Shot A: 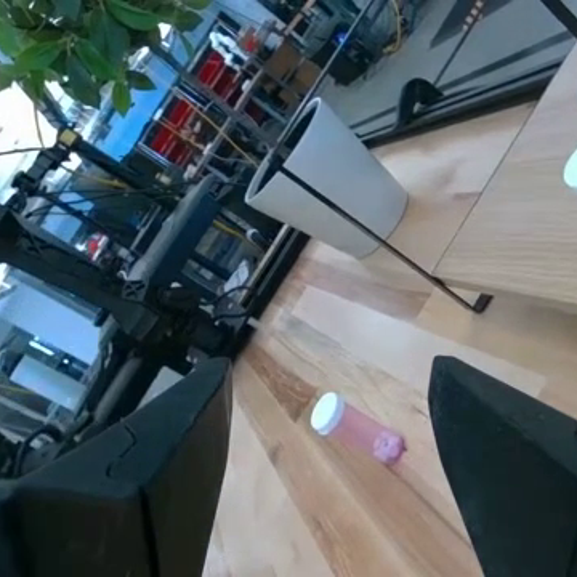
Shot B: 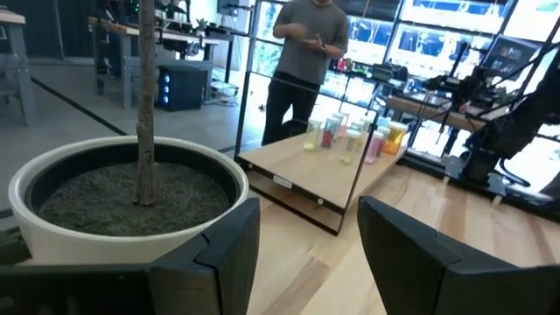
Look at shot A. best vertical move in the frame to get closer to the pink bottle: down
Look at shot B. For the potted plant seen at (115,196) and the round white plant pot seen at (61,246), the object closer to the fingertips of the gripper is the round white plant pot.
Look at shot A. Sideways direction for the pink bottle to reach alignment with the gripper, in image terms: left.
